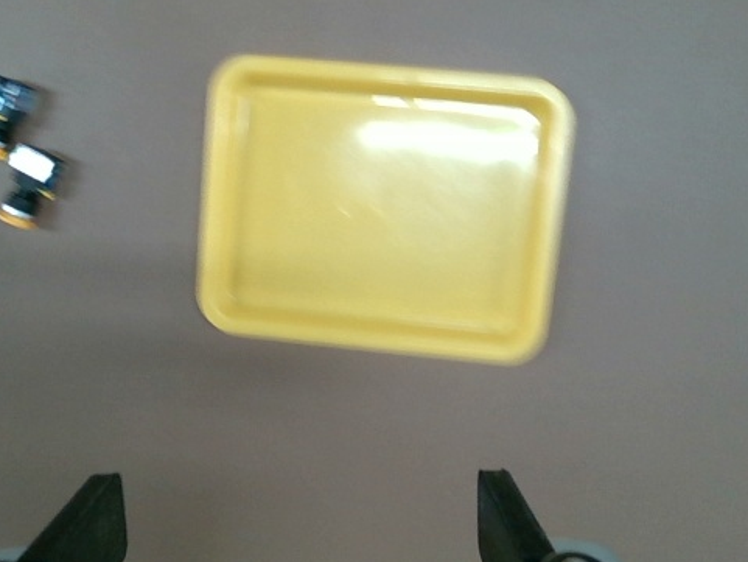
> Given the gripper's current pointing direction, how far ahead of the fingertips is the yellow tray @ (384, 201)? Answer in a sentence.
Along the tool axis, the yellow tray @ (384, 201) sits beyond the tool tip by 437 mm.
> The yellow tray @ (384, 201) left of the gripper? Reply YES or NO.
NO
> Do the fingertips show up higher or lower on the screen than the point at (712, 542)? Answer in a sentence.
In the camera image, the fingertips appear higher than the point at (712, 542).
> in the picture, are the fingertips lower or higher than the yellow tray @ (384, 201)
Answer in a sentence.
The fingertips are lower in the picture.
